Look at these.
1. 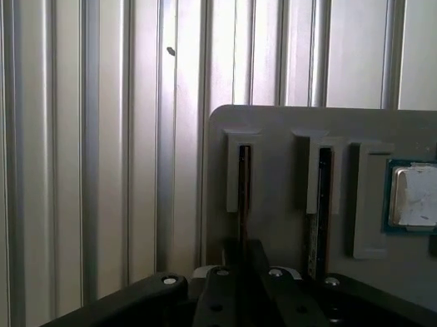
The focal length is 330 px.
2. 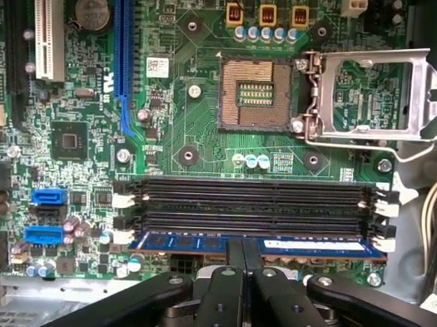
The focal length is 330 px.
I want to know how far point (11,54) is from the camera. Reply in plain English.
That's 18.1 centimeters.
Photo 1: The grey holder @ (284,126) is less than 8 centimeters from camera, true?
no
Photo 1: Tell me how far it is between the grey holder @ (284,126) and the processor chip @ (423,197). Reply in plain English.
7.6 centimeters or so.
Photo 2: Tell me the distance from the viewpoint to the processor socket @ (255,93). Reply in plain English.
19.1 centimeters from the camera.
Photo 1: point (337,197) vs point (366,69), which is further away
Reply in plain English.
point (366,69)
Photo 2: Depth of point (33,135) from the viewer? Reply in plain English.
Around 19.5 centimeters.
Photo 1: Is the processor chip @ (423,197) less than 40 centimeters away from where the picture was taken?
yes
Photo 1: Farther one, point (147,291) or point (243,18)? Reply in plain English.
That's point (243,18).
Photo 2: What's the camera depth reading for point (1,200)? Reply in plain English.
Roughly 19.5 centimeters.
